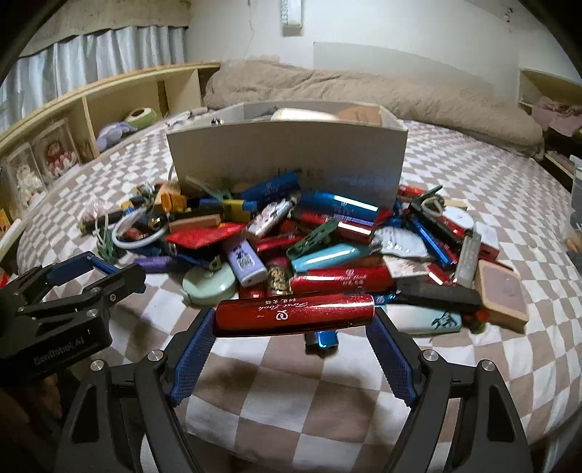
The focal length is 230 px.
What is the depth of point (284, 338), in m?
0.150
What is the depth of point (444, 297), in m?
0.144
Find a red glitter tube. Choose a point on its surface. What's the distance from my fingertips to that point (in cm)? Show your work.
Where the fingertips would meet: pixel (295, 312), depth ≈ 12.9 cm
Red glitter tube: pixel (294, 312), depth ≈ 10.3 cm
Forward = object depth - fingertip depth = 10.3 - 12.9 = -2.6 cm
Right of the fingertips ≈ 0.0 cm
Down from the fingertips ≈ -0.7 cm
Total distance = sqrt(forward^2 + right^2 + down^2) = sqrt((-2.6)^2 + 0.0^2 + (-0.7)^2) = 2.7 cm
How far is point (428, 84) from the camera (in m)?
0.740
